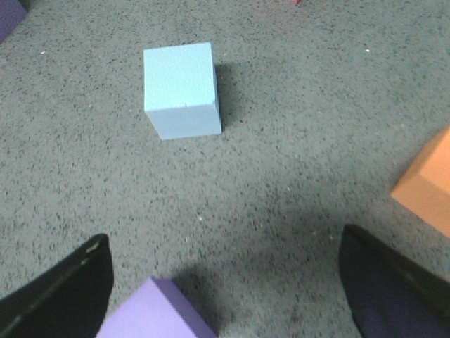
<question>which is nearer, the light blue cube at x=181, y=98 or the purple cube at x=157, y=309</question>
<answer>purple cube</answer>
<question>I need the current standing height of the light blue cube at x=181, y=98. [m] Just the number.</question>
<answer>0.060</answer>
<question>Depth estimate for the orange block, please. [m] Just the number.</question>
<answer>0.255</answer>
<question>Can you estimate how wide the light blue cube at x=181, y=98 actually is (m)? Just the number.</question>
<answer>0.060</answer>
